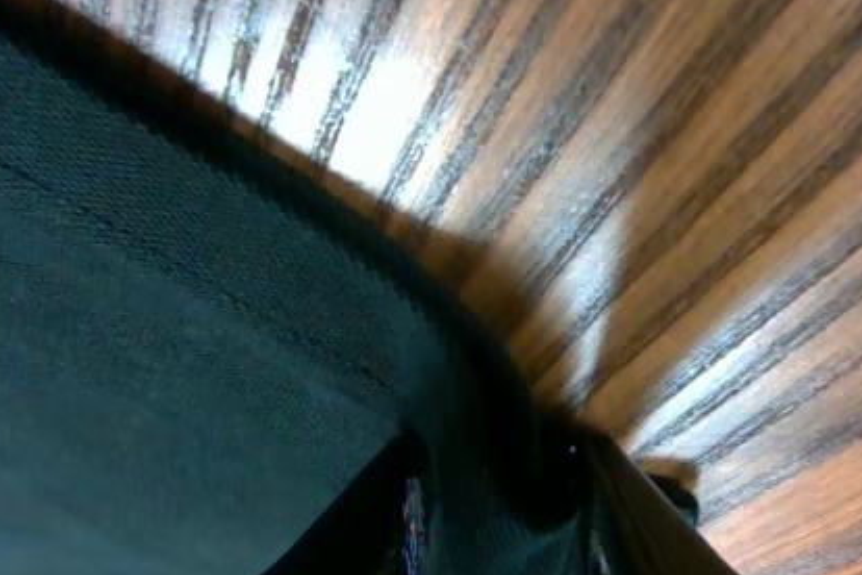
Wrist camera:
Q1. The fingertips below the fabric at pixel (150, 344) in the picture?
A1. Yes.

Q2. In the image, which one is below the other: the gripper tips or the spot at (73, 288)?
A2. The gripper tips.

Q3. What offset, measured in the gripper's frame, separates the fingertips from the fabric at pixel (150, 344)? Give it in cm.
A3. 4.9 centimeters to the left / 1.7 centimeters up / 0.5 centimeters forward.

